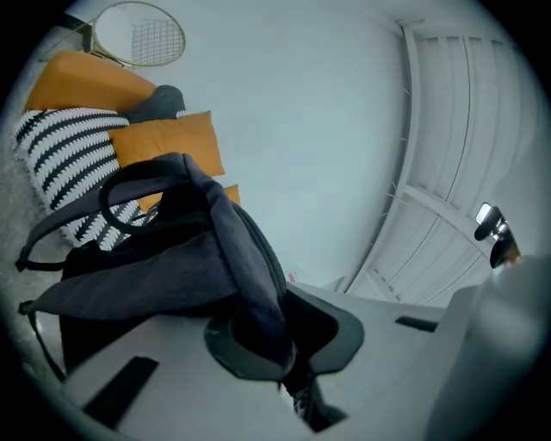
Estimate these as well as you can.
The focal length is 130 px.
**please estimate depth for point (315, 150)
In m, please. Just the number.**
0.91

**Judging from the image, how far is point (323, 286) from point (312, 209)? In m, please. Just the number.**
2.04

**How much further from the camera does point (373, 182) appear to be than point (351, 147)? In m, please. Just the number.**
0.28

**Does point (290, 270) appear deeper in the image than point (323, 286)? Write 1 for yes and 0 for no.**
0

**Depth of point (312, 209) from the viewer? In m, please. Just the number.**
1.23

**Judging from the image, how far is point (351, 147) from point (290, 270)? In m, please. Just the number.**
1.62

